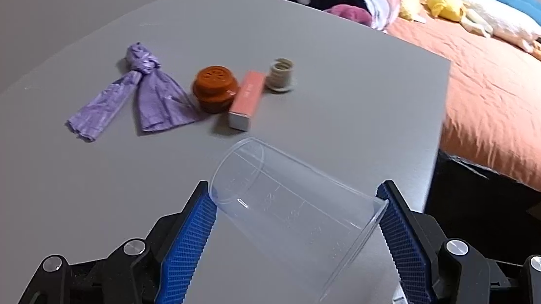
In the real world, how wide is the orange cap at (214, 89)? 0.041 m.
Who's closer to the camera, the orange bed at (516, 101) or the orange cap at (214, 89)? The orange cap.
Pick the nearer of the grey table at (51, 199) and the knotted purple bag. The grey table.
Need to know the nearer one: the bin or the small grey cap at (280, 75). The small grey cap.
